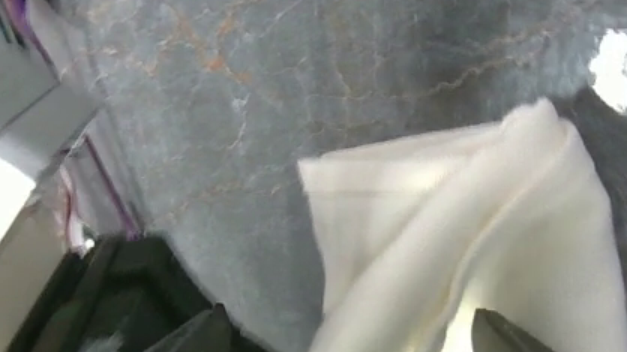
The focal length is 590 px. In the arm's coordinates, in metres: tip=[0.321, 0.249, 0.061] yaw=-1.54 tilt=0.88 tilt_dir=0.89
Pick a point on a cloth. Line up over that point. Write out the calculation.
Cloth: at (438, 226)
Where the gripper would land: (448, 274)
Offset right in the picture ≈ 0.018 m
Offset up in the picture ≈ 0.026 m
Picture right, in the arm's axes = (cos(yaw), sin(yaw)) = (cos(-1.54), sin(-1.54)) = (0.031, -1.000)
Picture up, in the arm's axes = (-sin(yaw), cos(yaw)) = (1.000, 0.031)
Move = offset right · picture right + offset up · picture up = 0.018 · (0.031, -1.000) + 0.026 · (1.000, 0.031) = (0.027, -0.017) m
New position = tip + move = (0.321, 0.249) + (0.027, -0.017) = (0.348, 0.232) m
Distance to move = √(0.027² + (-0.017)²) = 0.032 m
Lined up before the move (within 0.02 m)? 0.032 ≥ 0.02, so no
